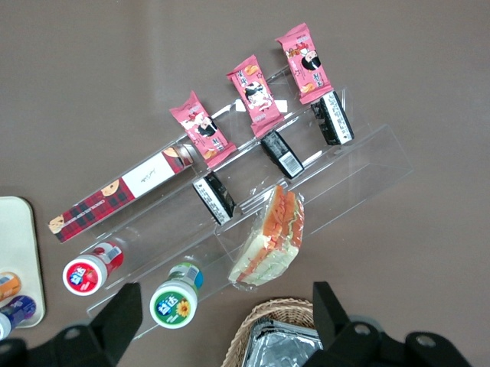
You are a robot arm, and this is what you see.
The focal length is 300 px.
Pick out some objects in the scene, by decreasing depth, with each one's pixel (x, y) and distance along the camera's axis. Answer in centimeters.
white tray: [18, 246]; 58.0 cm
clear acrylic display rack: [167, 227]; 57.8 cm
wicker basket: [295, 312]; 56.4 cm
silver foil package: [271, 343]; 53.4 cm
pink snack packet: [197, 124]; 49.3 cm
pink snack packet: [311, 80]; 49.0 cm
pink snack packet: [247, 77]; 48.5 cm
red plaid cookie box: [159, 168]; 45.6 cm
black small box: [213, 193]; 42.8 cm
black small box: [275, 146]; 42.1 cm
black small box: [334, 126]; 42.0 cm
white bottle green lid: [86, 274]; 41.2 cm
white bottle green lid: [173, 305]; 35.4 cm
wrapped sandwich: [274, 241]; 32.6 cm

